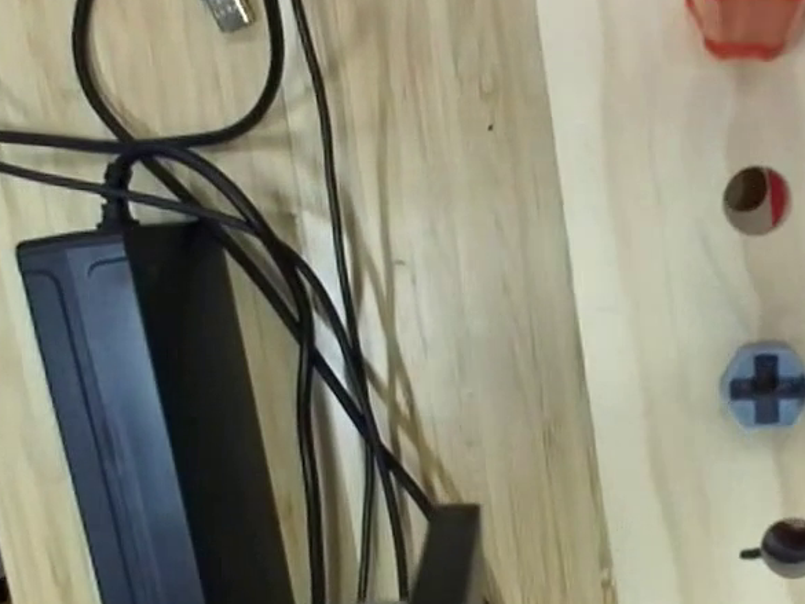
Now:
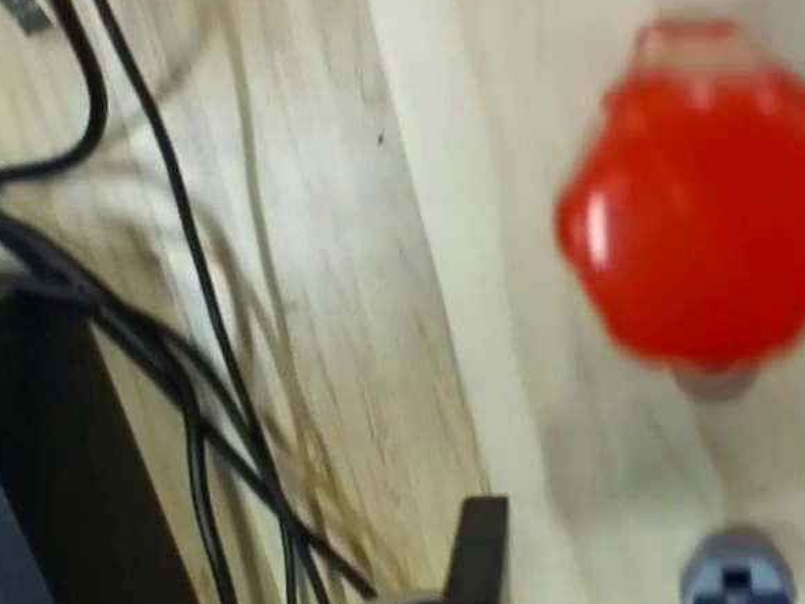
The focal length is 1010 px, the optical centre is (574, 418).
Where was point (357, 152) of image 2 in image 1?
[470, 136]
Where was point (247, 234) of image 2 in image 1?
[370, 203]
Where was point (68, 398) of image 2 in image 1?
[206, 320]
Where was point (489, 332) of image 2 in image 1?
[587, 170]
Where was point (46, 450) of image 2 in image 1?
[186, 353]
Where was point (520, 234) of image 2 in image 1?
[618, 93]
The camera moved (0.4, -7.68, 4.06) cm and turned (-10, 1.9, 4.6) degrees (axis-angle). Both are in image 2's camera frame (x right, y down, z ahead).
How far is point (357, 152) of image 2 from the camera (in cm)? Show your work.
In image 1: (470, 136)
Lens distortion: small
Without the rotation = (470, 136) rotated by (10, -1.9, -4.6) degrees = (396, -56)
Parallax in y = -56 - 152 = -208 px
Pixels from centre = -56 - 418 = -474 px
Depth = (focal length × move down - pixels from centre × move ahead) / parallax = (1010 × (-7.68) - (-474) × 4.06) / (-208) = (-7756.8 - (-1924.44)) / (-208) = -5832.36 / (-208) = 28.0 cm
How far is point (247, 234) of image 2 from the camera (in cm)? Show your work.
In image 1: (370, 203)
Lens distortion: small
Without the rotation = (370, 203) rotated by (10, -1.9, -4.6) degrees = (298, 27)
Parallax in y = 27 - 234 = -207 px
Pixels from centre = 27 - 418 = -391 px
Depth = (focal length × move down - pixels from centre × move ahead) / parallax = (1010 × (-7.68) - (-391) × 4.06) / (-207) = (-7756.8 - (-1587.46)) / (-207) = -6169.34 / (-207) = 29.8 cm
